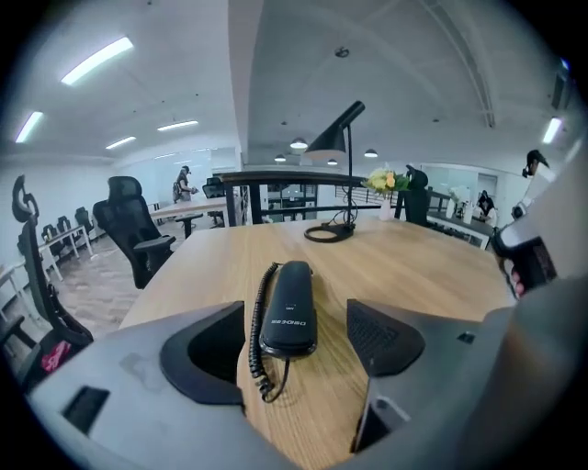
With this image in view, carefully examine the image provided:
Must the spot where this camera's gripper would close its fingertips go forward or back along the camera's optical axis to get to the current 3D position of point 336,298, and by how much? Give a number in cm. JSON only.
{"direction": "forward", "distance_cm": 11.0}

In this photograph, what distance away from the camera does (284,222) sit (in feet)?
2.172

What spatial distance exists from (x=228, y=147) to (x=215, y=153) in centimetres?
50.9

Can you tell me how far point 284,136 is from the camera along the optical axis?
14.192 ft

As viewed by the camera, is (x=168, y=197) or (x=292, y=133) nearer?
(x=168, y=197)

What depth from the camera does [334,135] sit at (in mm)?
389

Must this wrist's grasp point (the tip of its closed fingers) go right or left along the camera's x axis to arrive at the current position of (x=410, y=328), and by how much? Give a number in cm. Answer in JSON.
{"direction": "right", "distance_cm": 3.9}

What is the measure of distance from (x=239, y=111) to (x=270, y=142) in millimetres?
3494

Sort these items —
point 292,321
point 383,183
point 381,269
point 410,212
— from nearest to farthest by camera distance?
point 292,321 < point 381,269 < point 383,183 < point 410,212

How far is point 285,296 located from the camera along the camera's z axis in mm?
128

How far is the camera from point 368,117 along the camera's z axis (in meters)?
2.821

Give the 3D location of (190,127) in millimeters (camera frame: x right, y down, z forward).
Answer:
(-3232, -3291, 2999)

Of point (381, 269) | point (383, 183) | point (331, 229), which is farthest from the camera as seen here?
point (383, 183)

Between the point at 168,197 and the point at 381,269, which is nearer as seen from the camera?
the point at 381,269

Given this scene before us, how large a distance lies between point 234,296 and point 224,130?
5.173 metres

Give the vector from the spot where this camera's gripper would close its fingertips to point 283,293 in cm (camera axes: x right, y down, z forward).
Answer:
(-2.1, 0.6, 2.2)

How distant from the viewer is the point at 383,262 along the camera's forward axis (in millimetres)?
320

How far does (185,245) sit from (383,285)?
577 mm

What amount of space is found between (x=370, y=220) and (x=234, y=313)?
2.672 ft

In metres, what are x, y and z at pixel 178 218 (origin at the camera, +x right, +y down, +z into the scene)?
(-0.963, -0.133, 0.937)

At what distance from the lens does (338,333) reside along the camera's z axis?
15.8 centimetres

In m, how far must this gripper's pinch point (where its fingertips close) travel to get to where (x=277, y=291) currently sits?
0.038

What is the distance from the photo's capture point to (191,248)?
1.266 ft

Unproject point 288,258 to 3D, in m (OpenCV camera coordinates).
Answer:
(-0.021, 0.062, 0.350)

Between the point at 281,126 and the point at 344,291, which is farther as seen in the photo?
the point at 281,126

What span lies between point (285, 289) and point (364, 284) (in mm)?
191

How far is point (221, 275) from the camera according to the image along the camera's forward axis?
0.891ft
